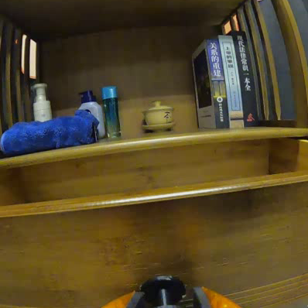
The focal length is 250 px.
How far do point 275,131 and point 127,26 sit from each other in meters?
0.545

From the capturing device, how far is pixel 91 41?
2.177 ft

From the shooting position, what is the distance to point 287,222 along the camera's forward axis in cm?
13.9

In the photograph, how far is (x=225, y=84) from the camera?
1.692ft

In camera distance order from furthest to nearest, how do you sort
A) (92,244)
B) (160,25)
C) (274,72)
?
1. (160,25)
2. (274,72)
3. (92,244)

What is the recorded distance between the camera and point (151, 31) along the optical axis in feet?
2.185

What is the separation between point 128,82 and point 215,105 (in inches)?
11.24

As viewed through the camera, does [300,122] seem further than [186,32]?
No

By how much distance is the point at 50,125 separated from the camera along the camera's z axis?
422 mm

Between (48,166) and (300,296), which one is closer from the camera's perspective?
(300,296)

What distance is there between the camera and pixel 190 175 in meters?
0.442

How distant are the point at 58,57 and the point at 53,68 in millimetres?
42

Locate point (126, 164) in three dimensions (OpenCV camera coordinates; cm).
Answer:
(-4.8, 2.0, 43.2)

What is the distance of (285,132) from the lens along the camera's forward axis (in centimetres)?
36.1

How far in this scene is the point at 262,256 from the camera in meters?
0.141

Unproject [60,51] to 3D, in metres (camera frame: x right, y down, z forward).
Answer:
(-0.288, -0.368, 0.663)

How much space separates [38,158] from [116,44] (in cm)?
50.2
